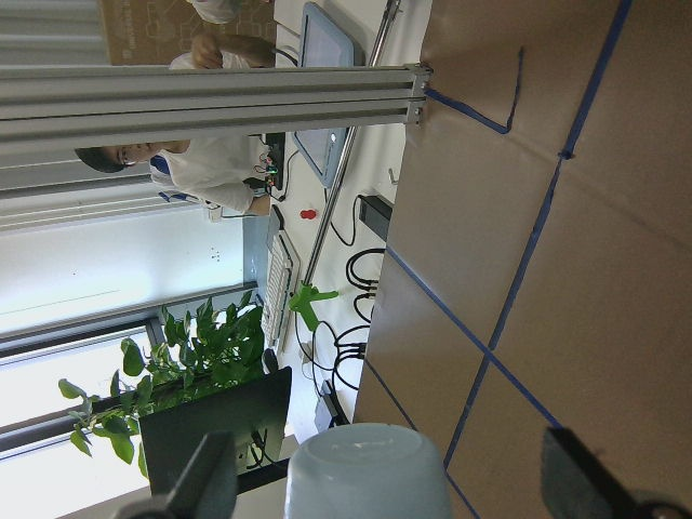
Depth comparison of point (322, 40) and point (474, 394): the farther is point (322, 40).
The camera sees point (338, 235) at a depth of 104.3 centimeters.
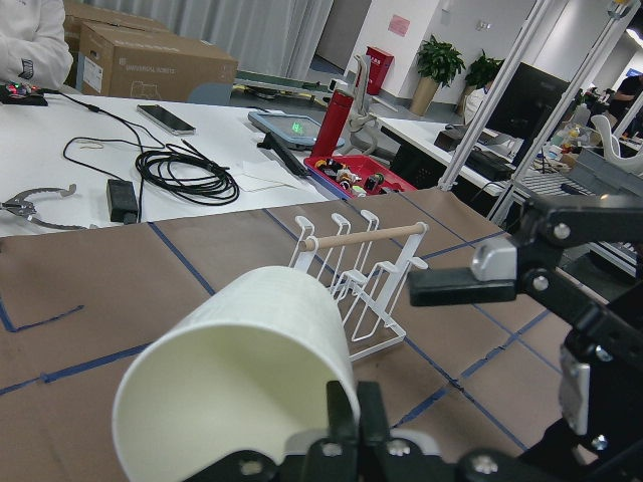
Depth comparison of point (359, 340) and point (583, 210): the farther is point (359, 340).
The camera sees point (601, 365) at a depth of 17.2 centimeters.
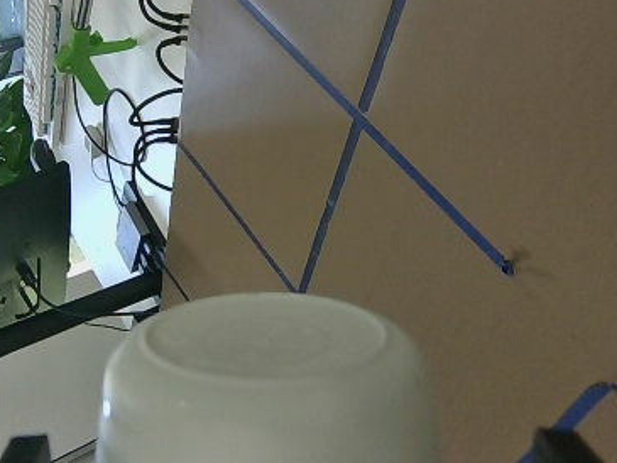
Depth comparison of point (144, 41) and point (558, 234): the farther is point (144, 41).
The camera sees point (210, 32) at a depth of 72.1 centimeters.
